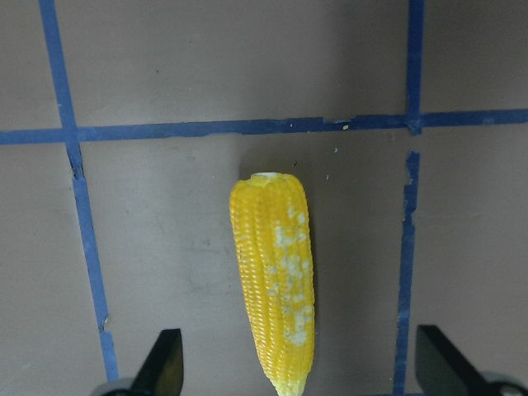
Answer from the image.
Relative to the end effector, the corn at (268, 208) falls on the left.
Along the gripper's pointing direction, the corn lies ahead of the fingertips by 82 mm.
